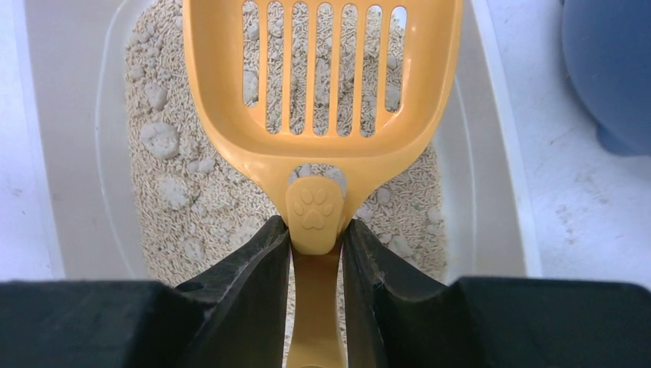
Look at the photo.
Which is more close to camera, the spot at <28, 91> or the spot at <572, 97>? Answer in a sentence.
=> Of the two, the spot at <28, 91> and the spot at <572, 97>, the one nearest the camera is the spot at <28, 91>.
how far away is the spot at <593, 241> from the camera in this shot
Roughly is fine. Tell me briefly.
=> The spot at <593, 241> sits 244 millimeters from the camera.
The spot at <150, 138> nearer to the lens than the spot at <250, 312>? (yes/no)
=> No
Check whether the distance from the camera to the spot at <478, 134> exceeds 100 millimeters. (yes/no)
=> Yes
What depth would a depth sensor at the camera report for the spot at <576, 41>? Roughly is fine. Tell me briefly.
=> The scene depth at the spot at <576, 41> is 216 millimeters.
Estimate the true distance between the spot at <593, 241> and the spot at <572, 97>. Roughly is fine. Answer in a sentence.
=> The 3D distance between the spot at <593, 241> and the spot at <572, 97> comes to 109 millimeters.
